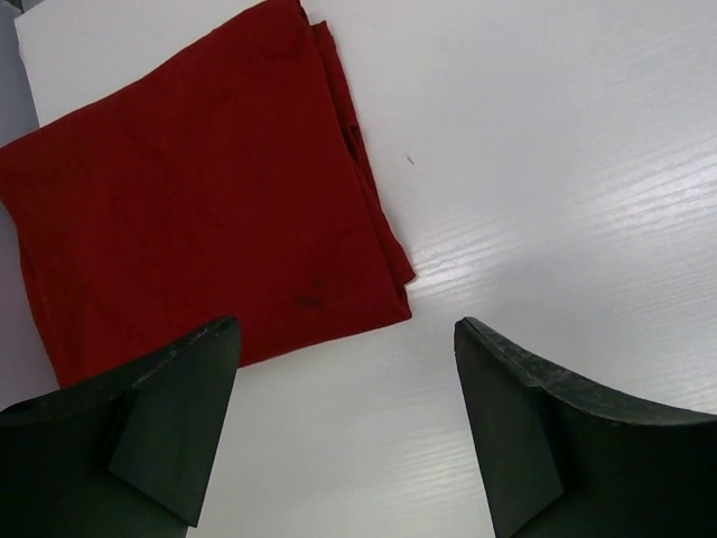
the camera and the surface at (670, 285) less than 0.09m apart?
nope
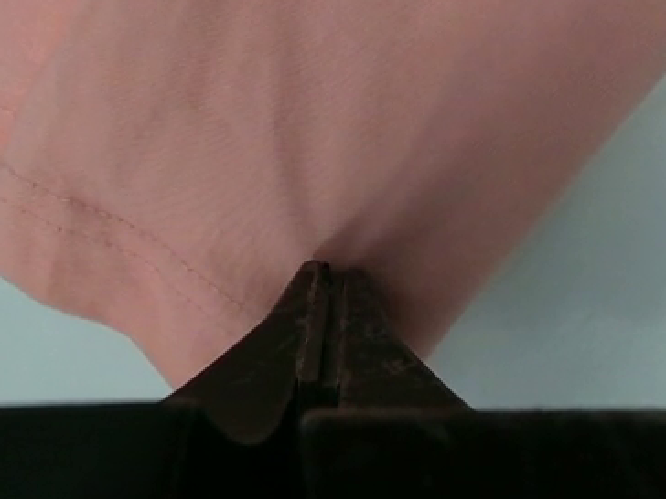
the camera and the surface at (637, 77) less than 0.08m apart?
nope
